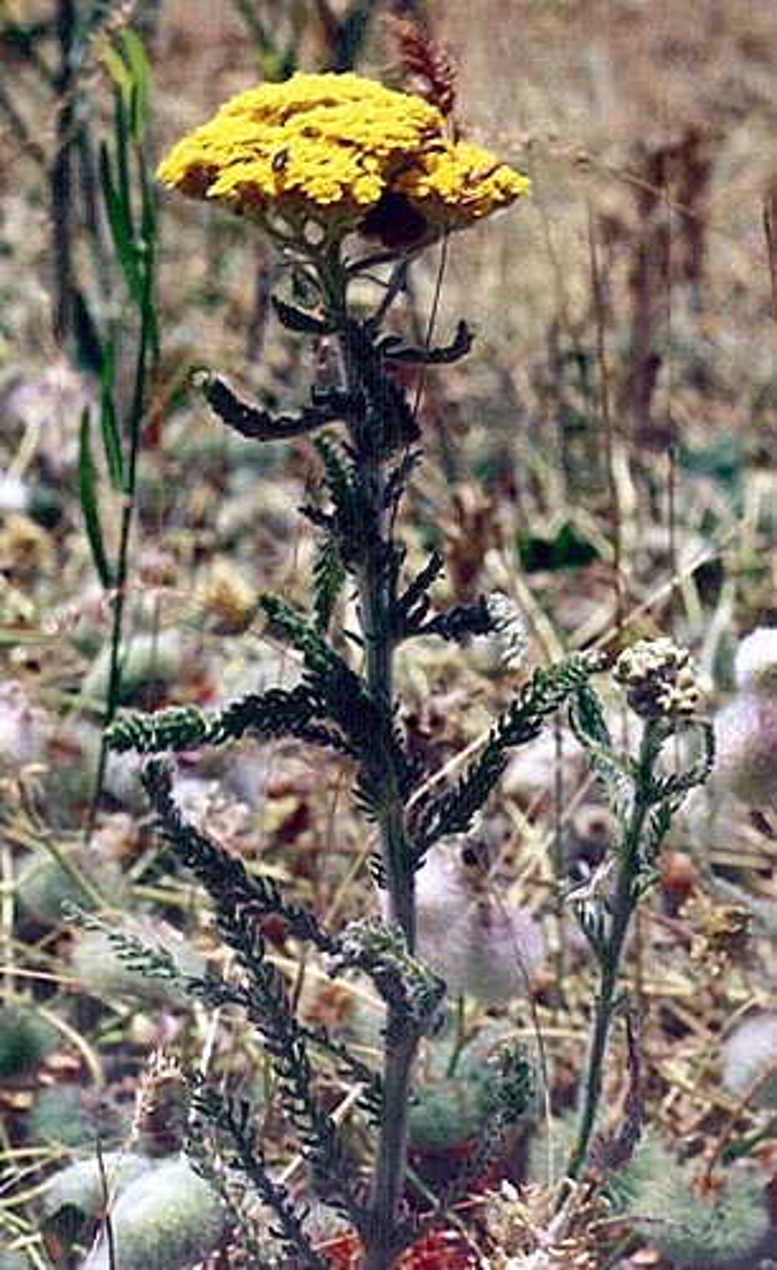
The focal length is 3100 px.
The white fluffy seed head at (473,933) appears at a camera distance of 25.6 in.
